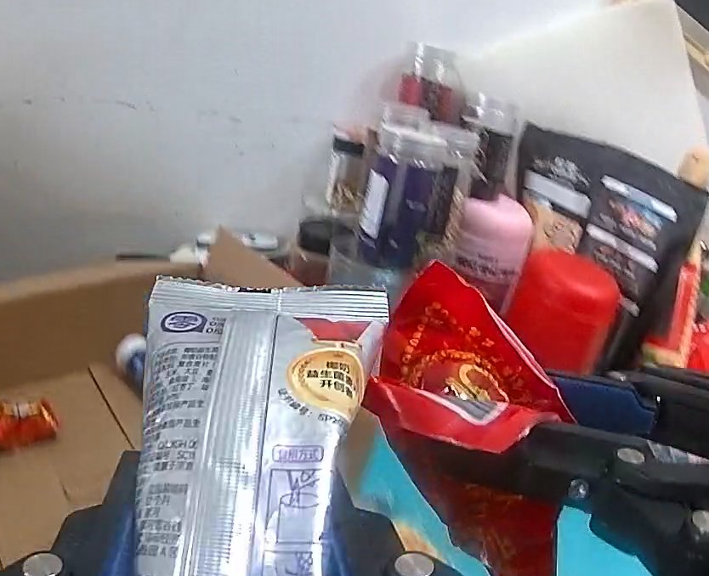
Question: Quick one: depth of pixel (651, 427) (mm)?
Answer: 137 mm

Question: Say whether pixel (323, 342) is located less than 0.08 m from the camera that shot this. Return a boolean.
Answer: False

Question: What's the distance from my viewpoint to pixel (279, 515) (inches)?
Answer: 3.3 in

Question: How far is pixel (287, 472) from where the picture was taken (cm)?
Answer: 9.1 cm

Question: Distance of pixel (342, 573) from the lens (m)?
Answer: 0.078 m

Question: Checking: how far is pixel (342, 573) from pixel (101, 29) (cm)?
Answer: 64.0 cm

